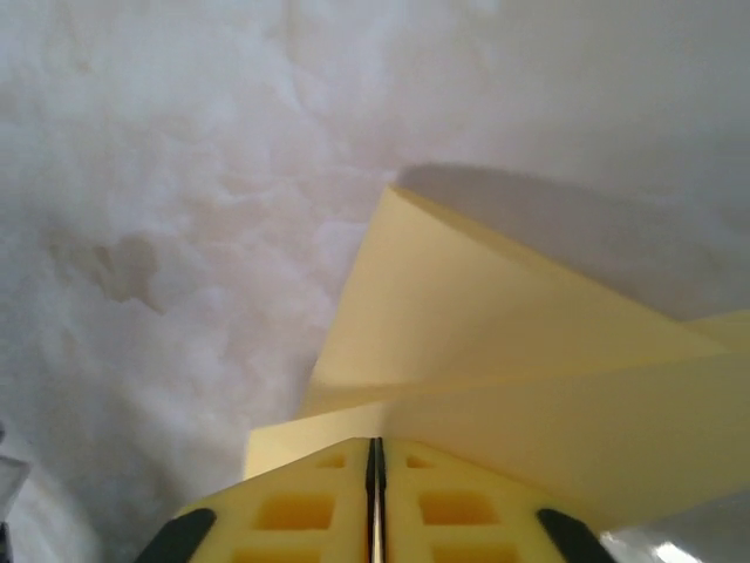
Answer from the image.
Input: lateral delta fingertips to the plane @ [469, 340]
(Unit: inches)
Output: 0.6 inches to the right.
